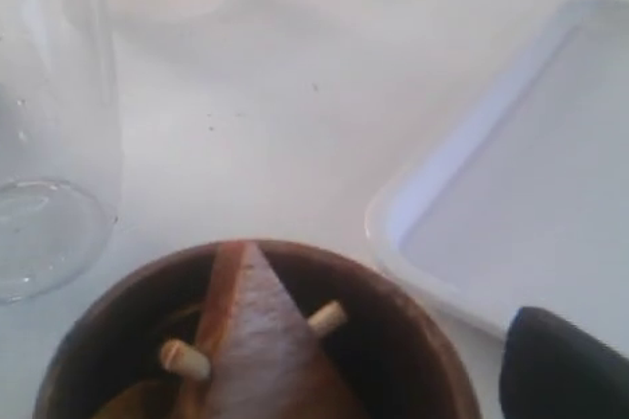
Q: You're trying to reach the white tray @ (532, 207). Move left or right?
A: Right, judging by the image.
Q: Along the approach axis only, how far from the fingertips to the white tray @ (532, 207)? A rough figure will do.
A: Roughly 10 cm ahead of the tips.
